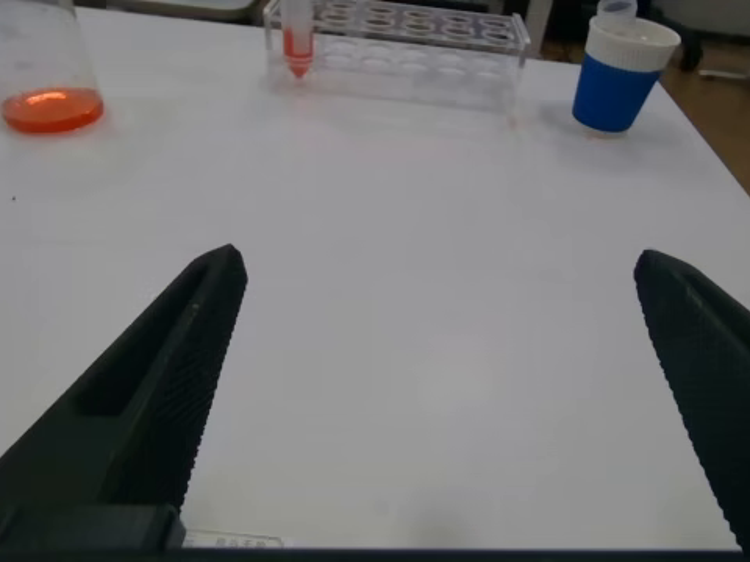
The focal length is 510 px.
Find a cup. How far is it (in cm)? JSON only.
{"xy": [630, 52], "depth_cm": 43.1}
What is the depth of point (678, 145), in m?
0.50
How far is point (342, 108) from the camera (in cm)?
49.2
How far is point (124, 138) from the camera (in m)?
0.42
